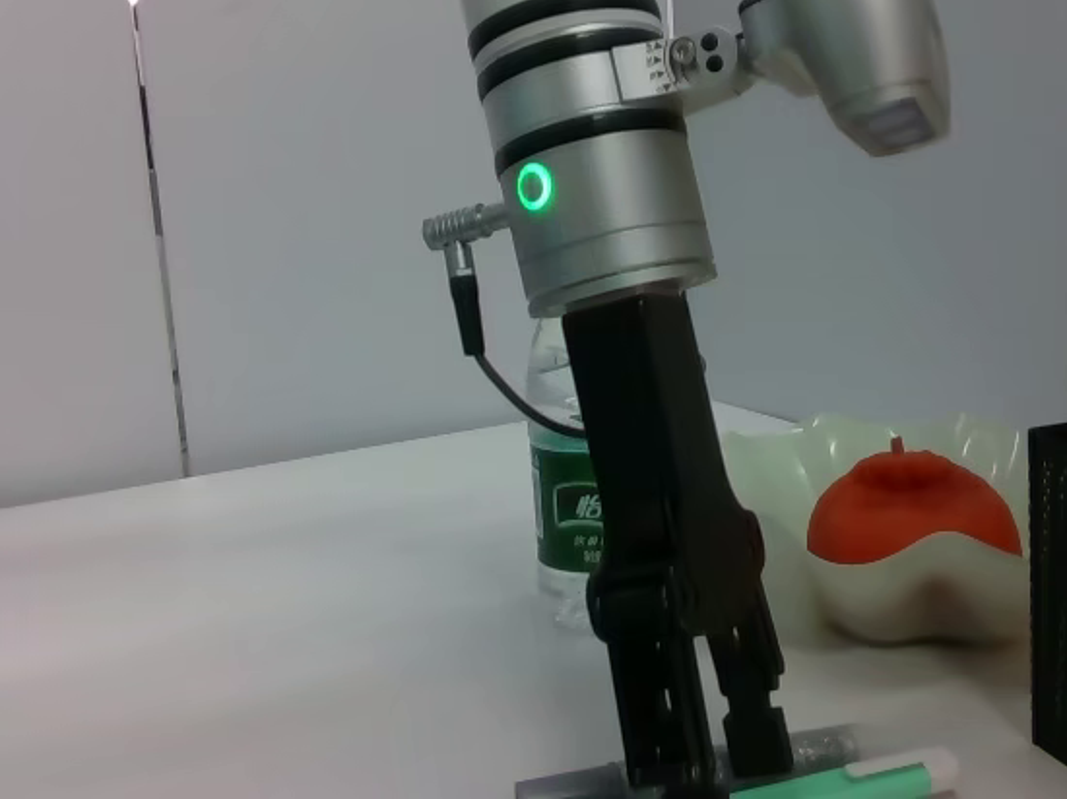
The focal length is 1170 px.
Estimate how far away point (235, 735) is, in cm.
44.2
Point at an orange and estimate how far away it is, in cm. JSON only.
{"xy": [912, 507], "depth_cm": 48.7}
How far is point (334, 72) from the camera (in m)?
0.866
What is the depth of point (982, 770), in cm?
38.9
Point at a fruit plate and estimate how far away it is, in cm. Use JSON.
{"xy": [873, 596], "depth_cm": 45.2}
